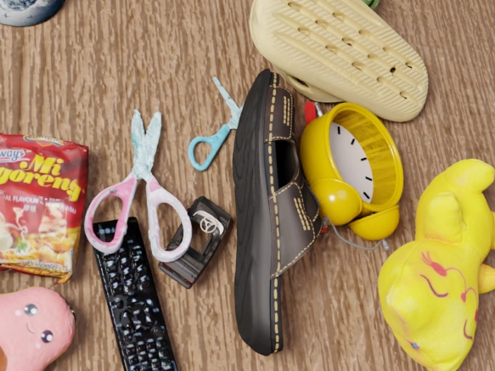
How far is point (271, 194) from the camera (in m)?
0.667
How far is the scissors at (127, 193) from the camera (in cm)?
71.1
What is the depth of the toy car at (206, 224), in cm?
70.1
